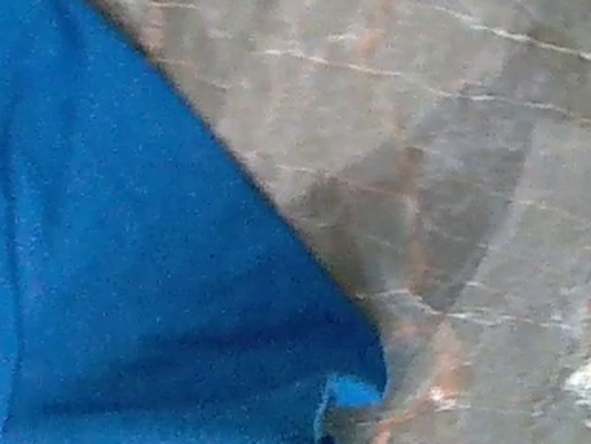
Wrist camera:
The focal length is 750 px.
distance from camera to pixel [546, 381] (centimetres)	15.1
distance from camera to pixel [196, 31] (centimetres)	14.5
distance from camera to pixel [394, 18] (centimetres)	12.6
